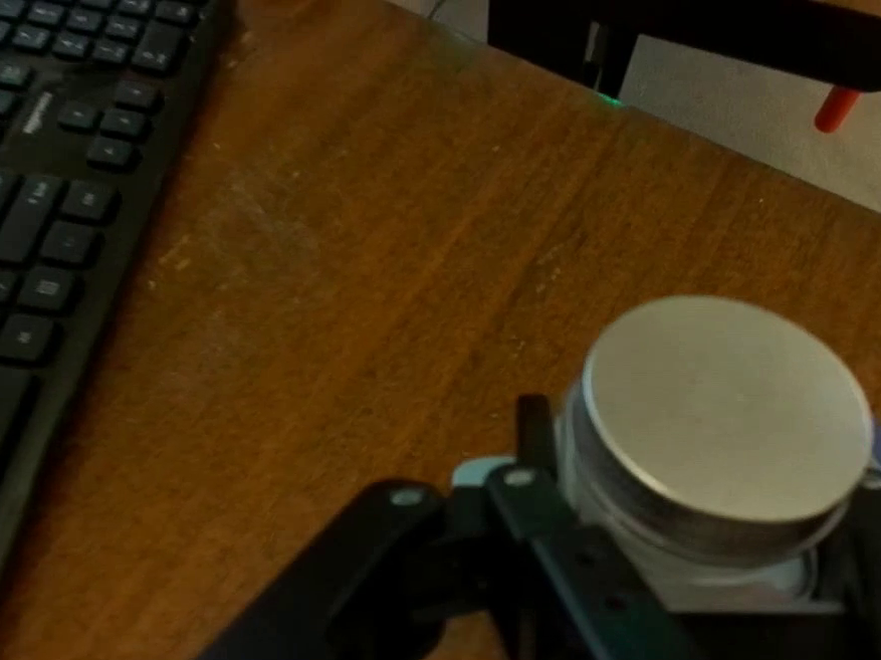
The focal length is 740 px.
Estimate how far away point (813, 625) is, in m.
0.094
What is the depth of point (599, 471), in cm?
11.2
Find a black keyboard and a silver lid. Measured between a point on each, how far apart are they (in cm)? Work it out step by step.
Black keyboard: at (26, 117), depth ≈ 34.9 cm
Silver lid: at (723, 398), depth ≈ 11.4 cm
Difference across the image ≈ 28.8 cm
Depth difference = 34.9 - 11.4 = 23.5 cm
Distance = √(difference across the image² + depth difference²) = √(28.8² + 23.5²) = 37.2 cm
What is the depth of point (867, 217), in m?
0.387
